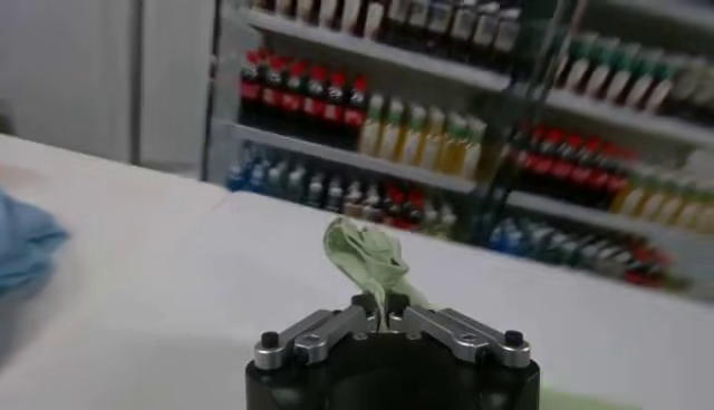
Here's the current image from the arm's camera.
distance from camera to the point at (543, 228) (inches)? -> Roughly 57.1 in.
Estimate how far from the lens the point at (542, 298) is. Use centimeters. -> Roughly 51.9 cm.
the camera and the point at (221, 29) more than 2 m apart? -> No.
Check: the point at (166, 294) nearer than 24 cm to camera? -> No.
